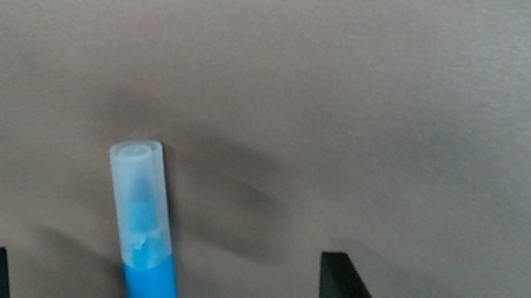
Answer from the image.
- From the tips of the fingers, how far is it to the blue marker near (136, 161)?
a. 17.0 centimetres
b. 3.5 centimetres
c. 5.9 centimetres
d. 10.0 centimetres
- b
